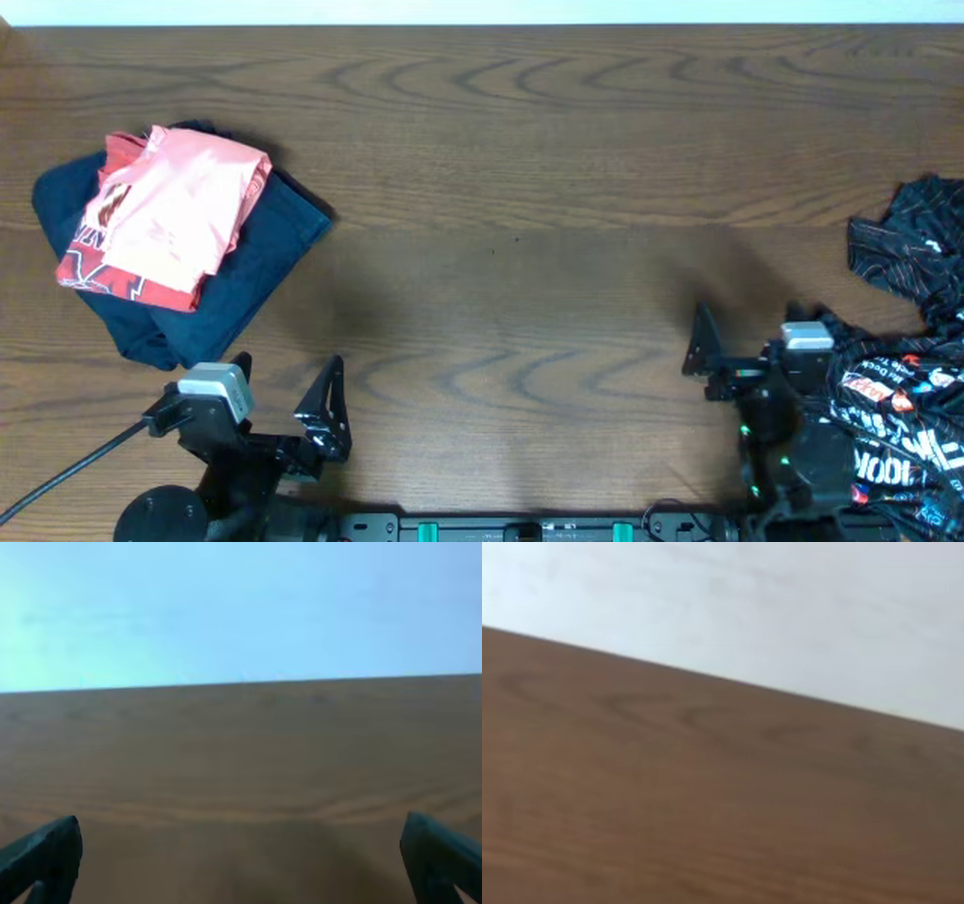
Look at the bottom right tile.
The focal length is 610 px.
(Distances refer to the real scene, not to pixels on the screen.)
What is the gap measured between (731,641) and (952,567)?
266 mm

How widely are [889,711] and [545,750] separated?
52.3 cm

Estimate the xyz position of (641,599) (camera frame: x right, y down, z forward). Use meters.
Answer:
(-0.096, -0.140, 0.709)

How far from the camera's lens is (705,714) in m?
0.72

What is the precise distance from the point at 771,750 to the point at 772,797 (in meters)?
0.08

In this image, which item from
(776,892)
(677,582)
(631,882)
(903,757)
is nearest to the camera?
(631,882)

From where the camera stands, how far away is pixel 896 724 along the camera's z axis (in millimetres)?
895

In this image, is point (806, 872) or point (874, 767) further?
point (874, 767)

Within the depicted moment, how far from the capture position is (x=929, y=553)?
76.6cm

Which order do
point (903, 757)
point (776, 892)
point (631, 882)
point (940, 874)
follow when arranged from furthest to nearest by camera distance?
point (903, 757) > point (940, 874) > point (776, 892) > point (631, 882)

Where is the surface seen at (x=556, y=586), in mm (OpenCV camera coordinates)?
(-185, -151, 674)

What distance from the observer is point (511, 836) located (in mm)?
462

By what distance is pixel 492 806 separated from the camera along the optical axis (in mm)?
478

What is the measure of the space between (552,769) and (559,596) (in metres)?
0.23

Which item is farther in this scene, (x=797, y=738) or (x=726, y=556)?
(x=797, y=738)

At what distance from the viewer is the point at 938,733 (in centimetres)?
92.4

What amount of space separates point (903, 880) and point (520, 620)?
1.617 ft

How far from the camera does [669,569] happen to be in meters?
0.70

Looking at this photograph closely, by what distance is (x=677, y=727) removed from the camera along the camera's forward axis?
2.212ft

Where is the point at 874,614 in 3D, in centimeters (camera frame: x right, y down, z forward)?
(17.9, -12.9, 80.0)

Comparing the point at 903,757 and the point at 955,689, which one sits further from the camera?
the point at 955,689

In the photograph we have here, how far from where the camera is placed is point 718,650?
30.48 inches

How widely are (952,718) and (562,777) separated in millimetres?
614
